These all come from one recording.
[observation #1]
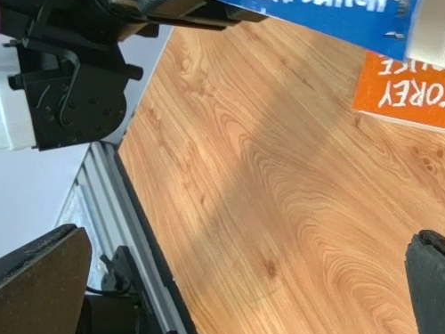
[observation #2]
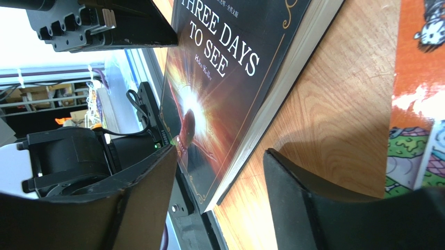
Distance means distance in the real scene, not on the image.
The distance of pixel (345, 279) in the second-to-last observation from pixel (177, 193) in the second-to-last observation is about 26.2 cm.
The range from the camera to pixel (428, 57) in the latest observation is 7.9 cm.
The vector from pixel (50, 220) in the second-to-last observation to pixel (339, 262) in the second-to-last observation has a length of 61.9 cm.
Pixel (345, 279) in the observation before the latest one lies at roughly 40.6 cm from the camera.
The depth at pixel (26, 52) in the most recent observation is 47.1 cm.
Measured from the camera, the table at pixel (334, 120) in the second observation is 11.2 cm away.
